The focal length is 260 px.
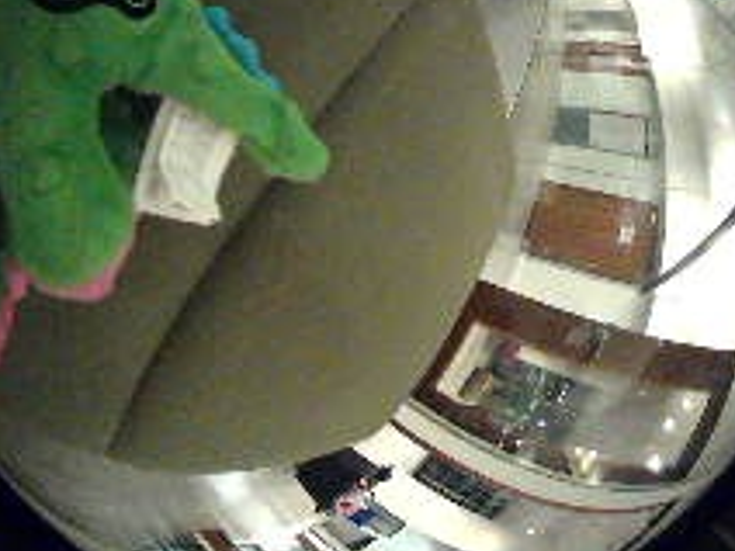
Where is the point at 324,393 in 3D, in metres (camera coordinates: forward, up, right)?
(0.327, -0.148, -0.050)

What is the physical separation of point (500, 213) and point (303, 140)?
2.011 feet

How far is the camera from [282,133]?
80mm

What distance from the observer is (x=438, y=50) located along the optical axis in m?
0.197

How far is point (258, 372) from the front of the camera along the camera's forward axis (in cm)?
22.7

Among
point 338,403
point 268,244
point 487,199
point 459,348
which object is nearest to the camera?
point 268,244

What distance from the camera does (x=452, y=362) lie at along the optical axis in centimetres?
150.8

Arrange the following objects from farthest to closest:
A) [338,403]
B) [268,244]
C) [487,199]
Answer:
[487,199] > [338,403] > [268,244]

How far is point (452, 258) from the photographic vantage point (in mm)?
431

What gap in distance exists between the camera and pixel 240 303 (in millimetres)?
180

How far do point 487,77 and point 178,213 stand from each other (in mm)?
430

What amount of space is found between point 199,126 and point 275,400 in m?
0.271

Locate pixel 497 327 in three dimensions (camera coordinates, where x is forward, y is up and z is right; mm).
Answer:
(1494, -343, 736)

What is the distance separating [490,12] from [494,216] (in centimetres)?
411.1

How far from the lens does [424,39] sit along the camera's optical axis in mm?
178

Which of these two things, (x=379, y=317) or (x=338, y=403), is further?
(x=338, y=403)

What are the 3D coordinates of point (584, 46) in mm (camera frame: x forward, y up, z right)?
(2432, 3394, 3973)

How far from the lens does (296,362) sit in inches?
10.09

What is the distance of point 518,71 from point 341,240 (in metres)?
2.911

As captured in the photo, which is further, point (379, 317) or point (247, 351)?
point (379, 317)

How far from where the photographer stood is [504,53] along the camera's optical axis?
193.3 centimetres

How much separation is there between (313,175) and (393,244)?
18.5 centimetres

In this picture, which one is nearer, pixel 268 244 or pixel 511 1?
pixel 268 244
